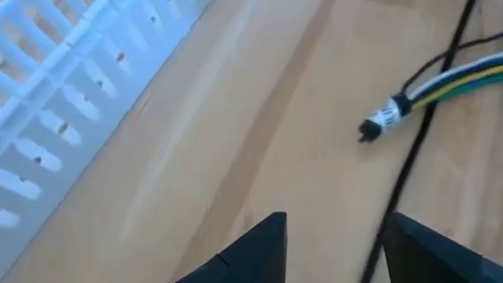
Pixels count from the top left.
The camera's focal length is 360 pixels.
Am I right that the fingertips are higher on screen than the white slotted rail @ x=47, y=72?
No.
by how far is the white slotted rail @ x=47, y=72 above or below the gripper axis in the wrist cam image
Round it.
0.04 m up relative to the gripper axis.
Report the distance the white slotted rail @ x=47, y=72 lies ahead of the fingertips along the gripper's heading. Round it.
Around 0.05 m to go.
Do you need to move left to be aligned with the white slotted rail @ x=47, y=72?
yes
